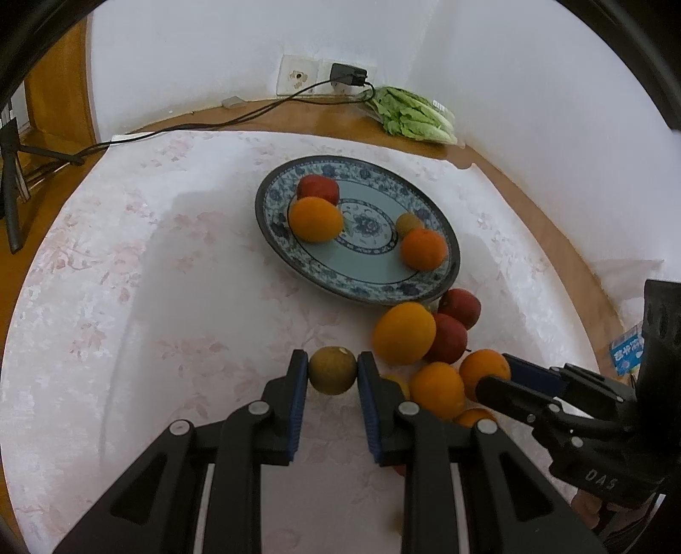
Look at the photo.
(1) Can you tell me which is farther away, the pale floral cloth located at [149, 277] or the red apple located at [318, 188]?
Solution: red apple
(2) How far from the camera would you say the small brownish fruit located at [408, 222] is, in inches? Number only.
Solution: 8.0
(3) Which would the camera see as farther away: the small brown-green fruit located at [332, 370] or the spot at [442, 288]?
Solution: spot at [442, 288]
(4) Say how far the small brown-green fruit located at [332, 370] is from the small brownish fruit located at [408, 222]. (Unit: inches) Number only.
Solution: 5.7
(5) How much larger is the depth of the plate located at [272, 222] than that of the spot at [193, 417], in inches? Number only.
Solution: 2.8
